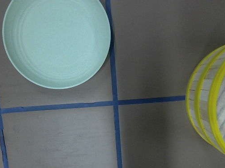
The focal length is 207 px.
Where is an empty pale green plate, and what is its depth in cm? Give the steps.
Pixel: (58, 42)
Edge pixels: (3, 44), (110, 44)
Apparent size = 110 - 3 = 107 px
Actual size ≈ 19.8 cm
Distance = focal length · actual size / apparent size = 207 · 19.8 / 107 = 38.3 cm
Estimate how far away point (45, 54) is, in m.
0.410
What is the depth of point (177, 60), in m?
0.416
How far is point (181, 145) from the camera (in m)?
0.439
